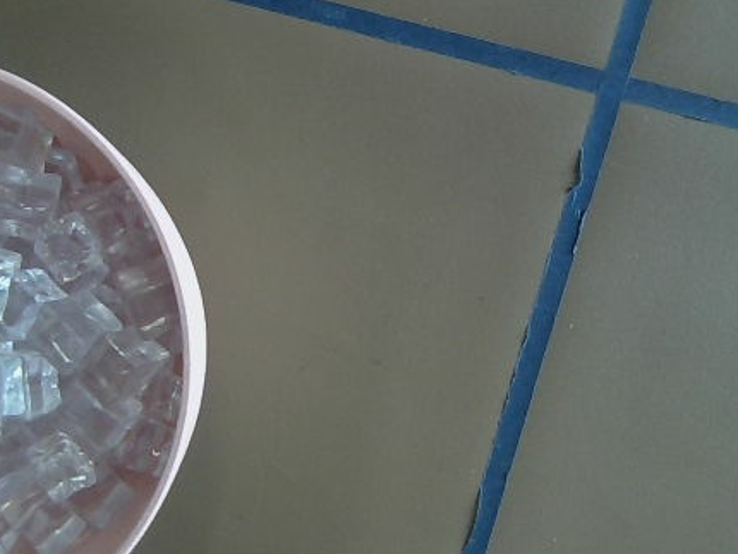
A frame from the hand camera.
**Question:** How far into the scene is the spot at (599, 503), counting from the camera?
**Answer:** Roughly 33.6 cm.

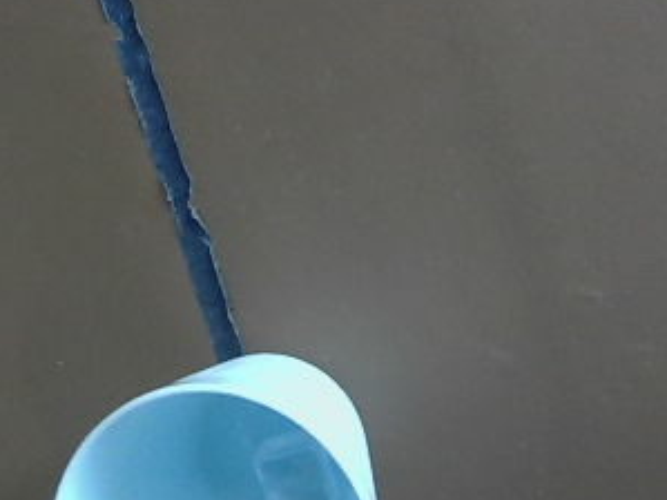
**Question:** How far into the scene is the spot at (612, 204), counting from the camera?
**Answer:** Roughly 30.1 cm.

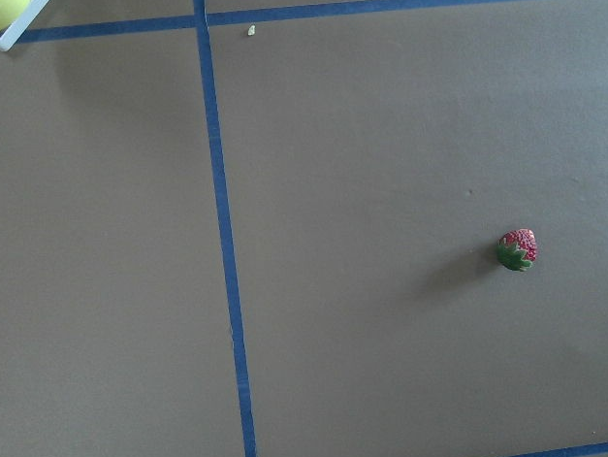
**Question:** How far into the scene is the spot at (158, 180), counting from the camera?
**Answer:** Roughly 36.0 cm.

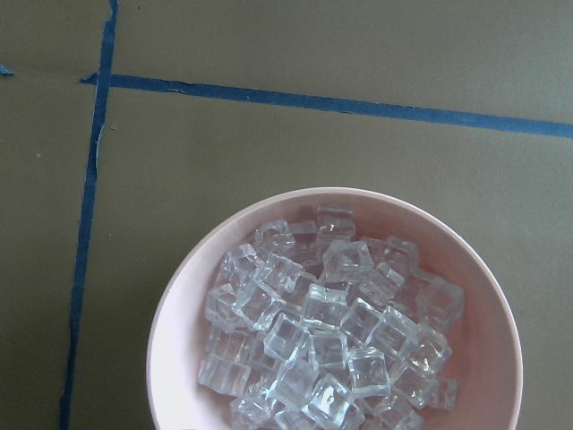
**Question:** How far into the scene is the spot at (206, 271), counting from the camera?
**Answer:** Roughly 26.3 cm.

